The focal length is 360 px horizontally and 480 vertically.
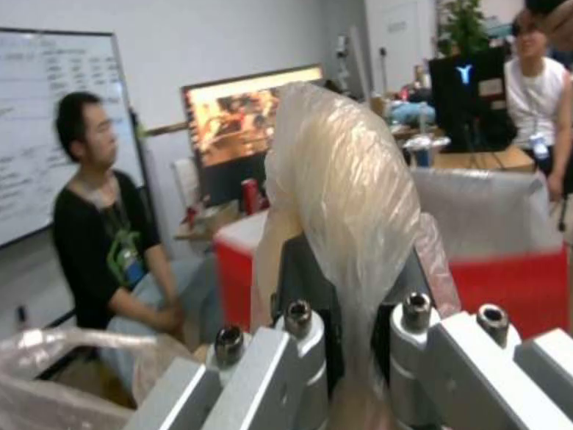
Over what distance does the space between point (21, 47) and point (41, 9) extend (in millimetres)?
302

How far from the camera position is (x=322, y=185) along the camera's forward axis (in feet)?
0.35

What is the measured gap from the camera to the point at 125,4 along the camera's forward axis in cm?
285.3

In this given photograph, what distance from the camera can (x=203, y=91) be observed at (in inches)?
53.77

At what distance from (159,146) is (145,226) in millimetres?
1109

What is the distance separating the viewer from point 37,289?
7.513 ft

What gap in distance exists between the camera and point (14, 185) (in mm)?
2046

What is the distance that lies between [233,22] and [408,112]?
229.0cm

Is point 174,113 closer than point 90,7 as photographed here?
No

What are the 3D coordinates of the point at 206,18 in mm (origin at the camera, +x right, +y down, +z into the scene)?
(-802, -1483, 3608)

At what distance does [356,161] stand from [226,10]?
416.9 centimetres

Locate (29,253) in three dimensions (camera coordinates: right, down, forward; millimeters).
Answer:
(-1544, 171, 2249)

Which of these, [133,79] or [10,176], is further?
[133,79]

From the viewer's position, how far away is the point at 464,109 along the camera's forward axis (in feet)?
5.42

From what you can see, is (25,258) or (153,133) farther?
(153,133)

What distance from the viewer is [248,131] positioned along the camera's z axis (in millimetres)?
1434

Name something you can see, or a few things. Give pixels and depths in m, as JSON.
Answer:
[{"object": "wrapped bun", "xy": [341, 183], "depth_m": 0.106}]

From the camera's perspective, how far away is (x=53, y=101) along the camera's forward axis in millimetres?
2275
